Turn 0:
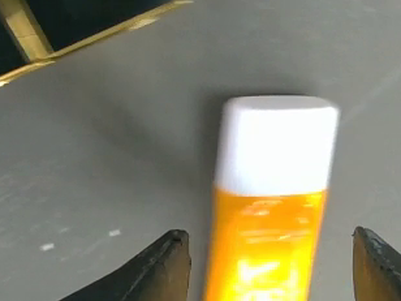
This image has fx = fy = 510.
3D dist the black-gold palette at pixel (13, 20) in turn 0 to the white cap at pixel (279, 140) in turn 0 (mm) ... 78
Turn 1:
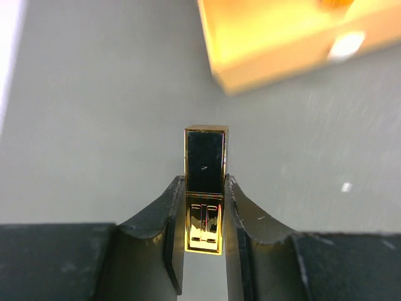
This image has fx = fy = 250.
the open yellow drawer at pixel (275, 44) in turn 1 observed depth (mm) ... 159
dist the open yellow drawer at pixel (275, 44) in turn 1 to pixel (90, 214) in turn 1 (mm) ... 245
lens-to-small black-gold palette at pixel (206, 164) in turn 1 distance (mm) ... 137
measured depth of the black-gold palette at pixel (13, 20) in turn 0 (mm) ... 122
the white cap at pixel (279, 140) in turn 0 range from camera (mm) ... 155
